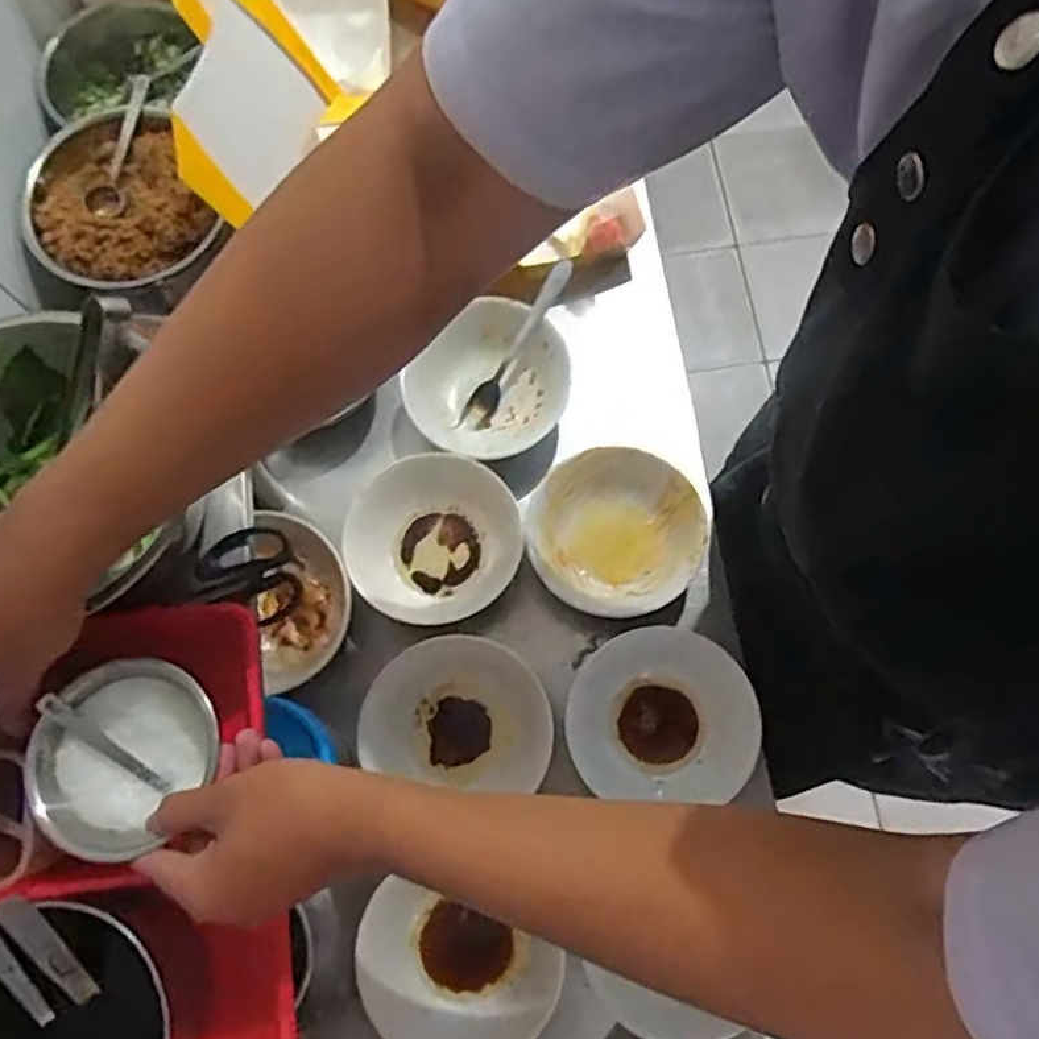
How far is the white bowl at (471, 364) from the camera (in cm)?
71.7
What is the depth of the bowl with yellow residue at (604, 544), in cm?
68.0
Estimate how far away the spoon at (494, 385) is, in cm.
71.4
